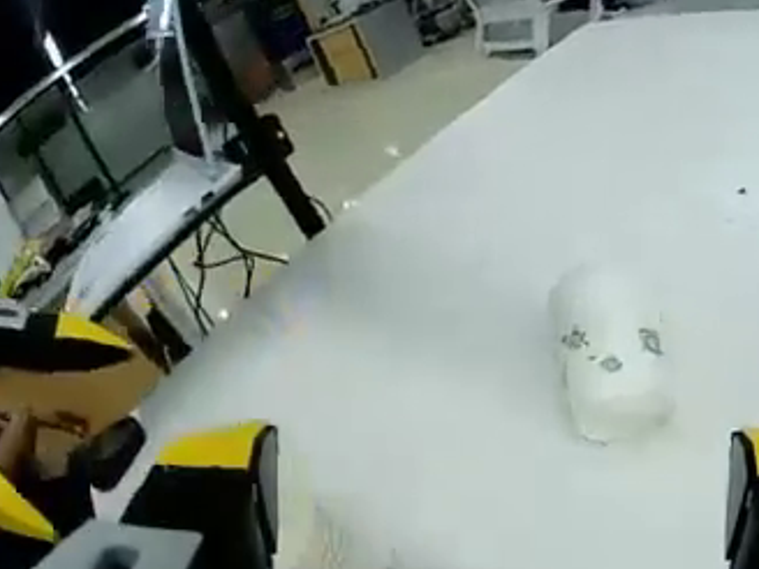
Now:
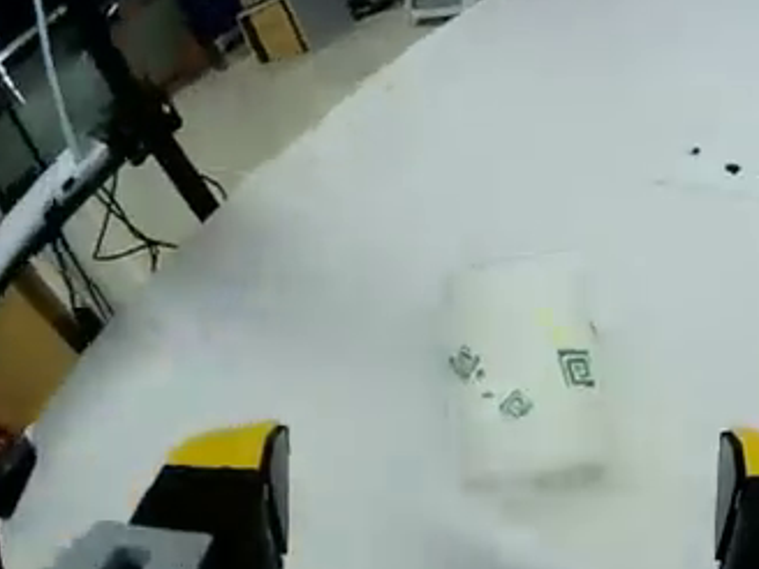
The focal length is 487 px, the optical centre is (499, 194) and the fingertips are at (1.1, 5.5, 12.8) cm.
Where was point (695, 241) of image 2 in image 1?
[740, 262]
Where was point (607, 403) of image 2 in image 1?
[669, 378]
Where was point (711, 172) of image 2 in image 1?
[754, 209]
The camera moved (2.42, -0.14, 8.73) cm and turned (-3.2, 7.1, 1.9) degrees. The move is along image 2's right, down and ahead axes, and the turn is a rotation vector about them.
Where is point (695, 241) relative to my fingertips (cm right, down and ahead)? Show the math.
Match in image 1: (740, 262)
Lens distortion: too large to triangulate
Depth by eye ≈ 26.2 cm
Right of the camera ≈ 11.2 cm
Down from the camera ≈ 2.7 cm
From the fingertips = (right, down, depth) − fingertips = (11.2, 2.7, 26.2) − (1.1, 5.5, 12.8) = (10.1, -2.8, 13.4) cm
Between the fingers? no
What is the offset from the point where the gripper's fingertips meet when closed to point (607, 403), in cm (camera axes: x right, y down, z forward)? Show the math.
Match in image 1: (669, 378)
Lens distortion: significant, but it mostly cancels in the depth
With the camera's turn undone = (669, 378) rotated by (3.2, -7.1, -1.9) degrees = (606, 337)
Disparity in y = 337 − 403 = -66 px
Pixels from centre = 337 − 194 = 143 px
Depth = (focal length × move down − pixels from centre × move ahead) ÷ disparity = (487 × (-0.14) − 143 × 8.73) ÷ (-66) = (-68.18 − 1248.39) ÷ (-66) = -1316.57 ÷ (-66) = 19.9 cm
Right of the camera ≈ 4.8 cm
Down from the camera ≈ 9.4 cm
From the fingertips = (right, down, depth) − fingertips = (4.8, 9.4, 19.9) − (1.1, 5.5, 12.8) = (3.7, 3.9, 7.1) cm
Between the fingers? no
